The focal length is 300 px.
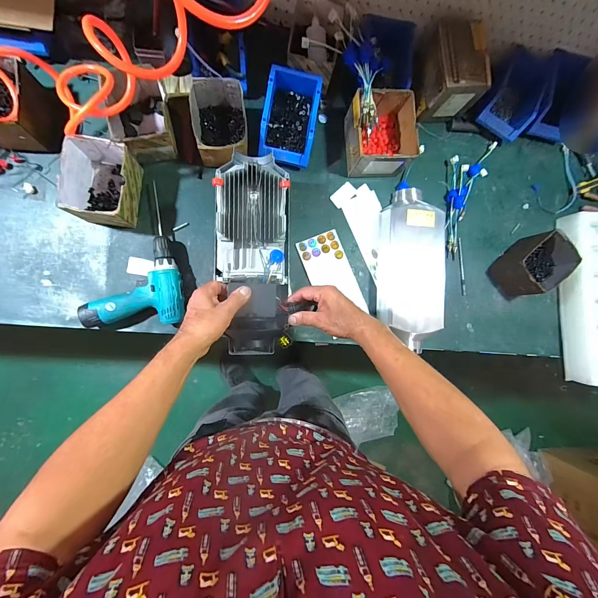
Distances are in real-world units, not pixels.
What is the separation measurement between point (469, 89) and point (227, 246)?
62.6 cm

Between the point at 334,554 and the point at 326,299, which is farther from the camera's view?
the point at 326,299

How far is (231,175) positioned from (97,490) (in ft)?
1.513

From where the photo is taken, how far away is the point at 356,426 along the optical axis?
4.384 feet

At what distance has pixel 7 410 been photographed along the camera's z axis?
1.236 meters

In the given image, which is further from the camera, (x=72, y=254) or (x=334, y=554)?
(x=72, y=254)

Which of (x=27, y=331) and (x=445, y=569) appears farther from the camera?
(x=27, y=331)

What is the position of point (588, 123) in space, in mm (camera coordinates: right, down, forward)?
(686, -417, 703)

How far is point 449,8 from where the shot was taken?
2.110 feet

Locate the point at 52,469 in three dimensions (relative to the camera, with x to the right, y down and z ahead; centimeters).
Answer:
(-23.5, 16.2, 28.3)

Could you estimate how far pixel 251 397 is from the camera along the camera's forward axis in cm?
110.2

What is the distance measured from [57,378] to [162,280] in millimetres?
1107

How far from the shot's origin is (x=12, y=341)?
1254mm

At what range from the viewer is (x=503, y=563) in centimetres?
20.9

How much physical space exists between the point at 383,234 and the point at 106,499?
68.0 cm

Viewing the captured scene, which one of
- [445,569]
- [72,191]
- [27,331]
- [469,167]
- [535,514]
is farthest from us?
[27,331]

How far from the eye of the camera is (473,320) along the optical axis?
0.760 metres

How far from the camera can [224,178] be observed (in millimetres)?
502

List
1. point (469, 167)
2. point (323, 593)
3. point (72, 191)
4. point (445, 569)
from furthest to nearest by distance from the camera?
point (469, 167) → point (72, 191) → point (445, 569) → point (323, 593)

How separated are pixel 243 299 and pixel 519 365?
1943 mm

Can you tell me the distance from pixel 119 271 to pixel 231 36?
1.836ft

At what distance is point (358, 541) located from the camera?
201 mm

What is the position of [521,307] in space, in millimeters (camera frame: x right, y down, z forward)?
(586, 23, 779)
